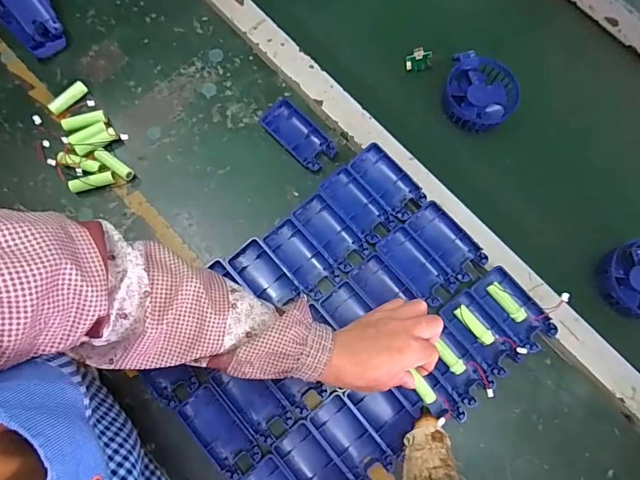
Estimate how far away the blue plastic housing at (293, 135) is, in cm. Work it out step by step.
Opposite edges: (273, 103), (332, 158)
Actual size ~ 9.7 cm
Apparent size = sqrt((332 - 273)**2 + (158 - 103)**2) = 81 px
Focal length ~ 400 px
Distance = focal length * actual size / apparent size = 400 * 9.7 / 81 = 47.9 cm
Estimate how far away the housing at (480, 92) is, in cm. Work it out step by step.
Opposite edges: (473, 51), (473, 131)
Actual size ~ 10.1 cm
Apparent size = 131 - 51 = 80 px
Distance = focal length * actual size / apparent size = 400 * 10.1 / 80 = 50.5 cm
